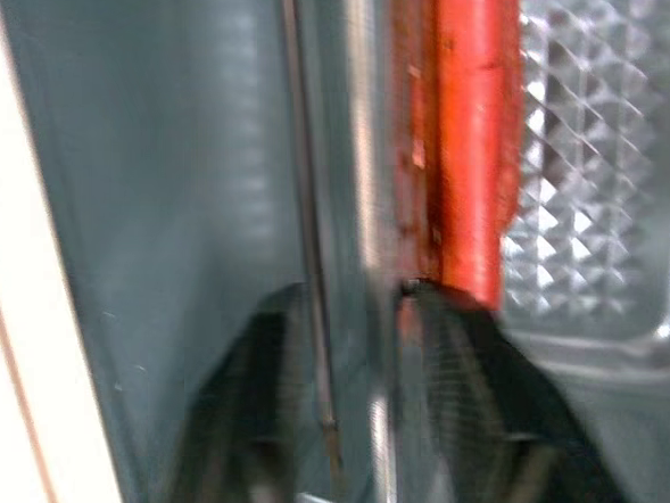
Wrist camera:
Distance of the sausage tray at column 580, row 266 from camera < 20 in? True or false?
True.
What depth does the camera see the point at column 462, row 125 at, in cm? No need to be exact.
Roughly 10 cm.
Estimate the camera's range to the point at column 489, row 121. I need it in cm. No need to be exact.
Roughly 10 cm.
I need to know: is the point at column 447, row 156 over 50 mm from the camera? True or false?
True.
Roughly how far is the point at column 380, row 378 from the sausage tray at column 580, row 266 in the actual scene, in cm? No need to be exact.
Roughly 17 cm.
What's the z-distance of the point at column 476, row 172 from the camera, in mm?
Roughly 99 mm.
